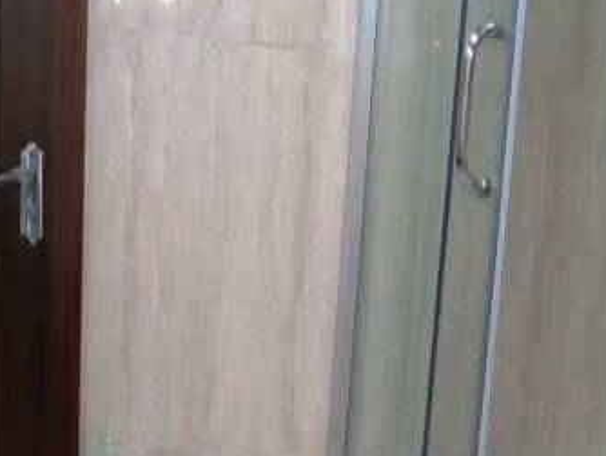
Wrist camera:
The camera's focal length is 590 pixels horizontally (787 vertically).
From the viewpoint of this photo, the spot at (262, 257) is 113.1 centimetres away.
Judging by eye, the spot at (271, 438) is 114.6 centimetres from the camera.
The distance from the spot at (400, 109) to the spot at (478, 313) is 48.3 centimetres.
